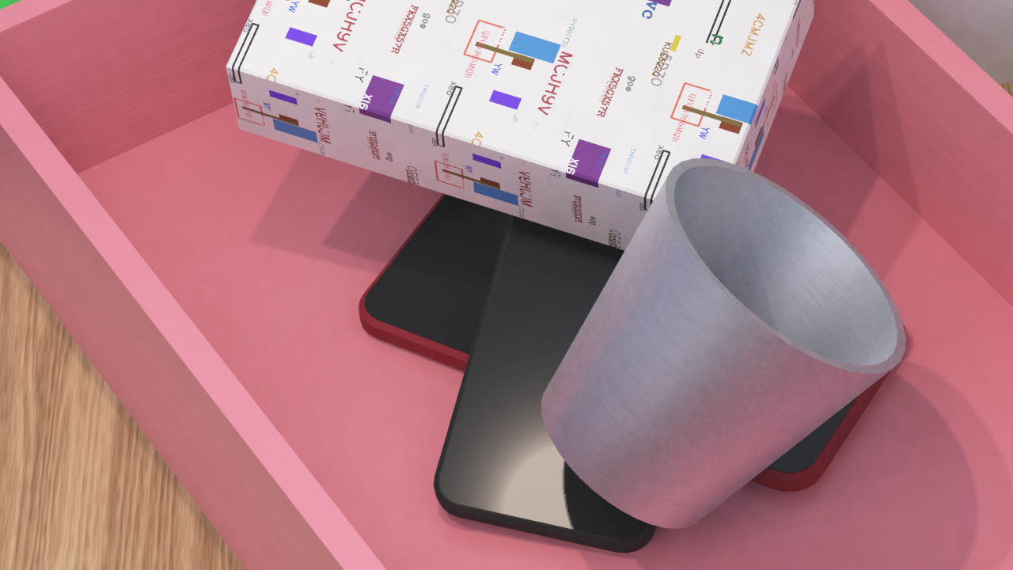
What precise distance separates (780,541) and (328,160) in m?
0.222

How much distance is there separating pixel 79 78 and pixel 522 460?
210mm

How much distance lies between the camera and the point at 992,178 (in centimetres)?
111.8

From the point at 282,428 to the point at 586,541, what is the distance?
0.356 feet

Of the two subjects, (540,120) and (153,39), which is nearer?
(540,120)

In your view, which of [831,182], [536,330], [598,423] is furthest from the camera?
[831,182]

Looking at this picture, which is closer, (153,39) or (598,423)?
(598,423)

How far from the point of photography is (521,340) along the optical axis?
1106mm

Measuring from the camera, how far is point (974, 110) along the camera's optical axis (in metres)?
1.109

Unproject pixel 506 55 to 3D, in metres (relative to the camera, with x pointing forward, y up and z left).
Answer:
(1.094, 0.069, 0.000)

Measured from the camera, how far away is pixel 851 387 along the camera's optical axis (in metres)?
1.012

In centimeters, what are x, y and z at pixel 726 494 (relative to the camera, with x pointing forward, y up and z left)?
(104.5, -6.0, -6.3)

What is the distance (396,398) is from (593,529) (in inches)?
3.47

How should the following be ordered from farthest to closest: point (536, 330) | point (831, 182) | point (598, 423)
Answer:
point (831, 182), point (536, 330), point (598, 423)

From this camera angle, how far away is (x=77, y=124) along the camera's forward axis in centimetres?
119.8

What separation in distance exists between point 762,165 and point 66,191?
0.773ft

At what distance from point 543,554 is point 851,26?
0.667 feet

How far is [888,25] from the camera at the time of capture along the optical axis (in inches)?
44.72

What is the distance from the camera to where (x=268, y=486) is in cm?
102.7

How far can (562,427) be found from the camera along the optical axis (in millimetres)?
1042

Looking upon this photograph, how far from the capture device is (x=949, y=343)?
3.722ft

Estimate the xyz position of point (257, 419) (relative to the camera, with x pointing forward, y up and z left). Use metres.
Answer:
(1.034, -0.038, 0.071)
